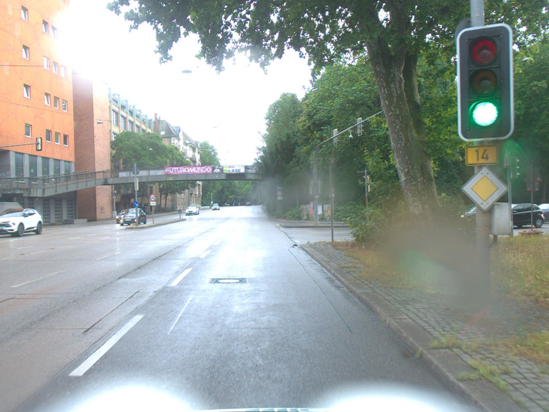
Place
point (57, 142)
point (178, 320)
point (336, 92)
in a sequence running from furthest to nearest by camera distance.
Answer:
point (57, 142) > point (336, 92) > point (178, 320)

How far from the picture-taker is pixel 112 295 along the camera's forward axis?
9.91 m

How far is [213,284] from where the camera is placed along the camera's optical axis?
1125cm

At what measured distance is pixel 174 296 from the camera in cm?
952

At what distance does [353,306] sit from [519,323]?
2.84m

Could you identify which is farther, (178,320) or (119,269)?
(119,269)

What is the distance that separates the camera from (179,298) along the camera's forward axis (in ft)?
31.2

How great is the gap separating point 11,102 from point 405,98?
47156mm

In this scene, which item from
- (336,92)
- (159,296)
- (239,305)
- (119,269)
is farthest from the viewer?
(336,92)

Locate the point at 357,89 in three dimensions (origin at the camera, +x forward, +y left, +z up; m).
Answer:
(51.02, -7.59, 10.16)

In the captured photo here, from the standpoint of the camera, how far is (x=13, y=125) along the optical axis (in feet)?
180

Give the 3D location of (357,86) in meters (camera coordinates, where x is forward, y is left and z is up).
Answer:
(50.64, -7.53, 10.38)

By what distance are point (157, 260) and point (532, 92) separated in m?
48.7

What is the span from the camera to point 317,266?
13.9 m

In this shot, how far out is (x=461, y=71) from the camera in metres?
7.04

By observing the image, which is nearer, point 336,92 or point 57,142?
point 336,92

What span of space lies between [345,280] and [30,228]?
28.2 meters

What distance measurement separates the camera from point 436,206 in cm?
1929

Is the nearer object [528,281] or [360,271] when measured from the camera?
[528,281]

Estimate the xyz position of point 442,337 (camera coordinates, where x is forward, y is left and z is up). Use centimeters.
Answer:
(596, -179, -133)

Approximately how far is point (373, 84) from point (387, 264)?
1100cm

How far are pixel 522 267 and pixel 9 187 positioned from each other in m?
53.4

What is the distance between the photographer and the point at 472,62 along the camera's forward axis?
22.7 feet
